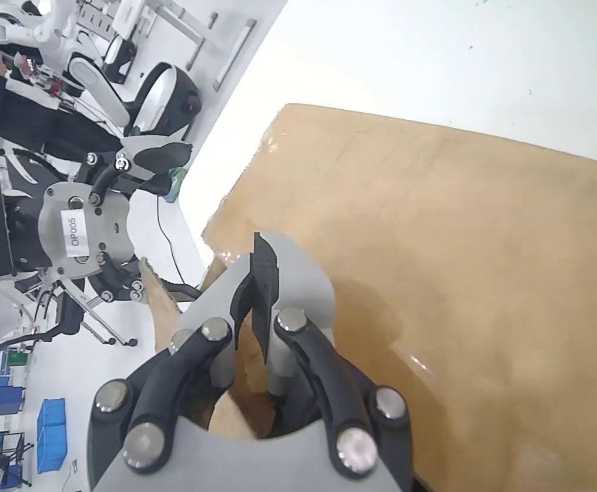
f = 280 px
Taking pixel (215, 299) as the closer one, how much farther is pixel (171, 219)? 1811 millimeters
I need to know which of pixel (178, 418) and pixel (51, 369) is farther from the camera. Pixel (51, 369)
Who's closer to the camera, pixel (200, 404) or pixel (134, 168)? Pixel (200, 404)
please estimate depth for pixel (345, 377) 70 millimeters
